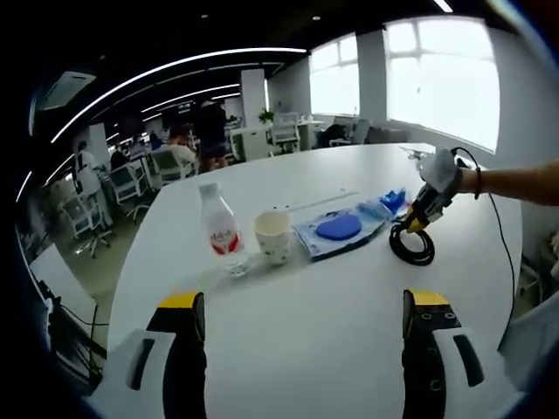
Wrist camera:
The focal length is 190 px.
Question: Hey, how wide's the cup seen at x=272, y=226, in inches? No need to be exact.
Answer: 2 in

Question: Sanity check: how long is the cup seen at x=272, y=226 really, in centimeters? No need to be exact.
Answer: 10 cm

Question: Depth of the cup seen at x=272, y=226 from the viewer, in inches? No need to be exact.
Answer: 13 in

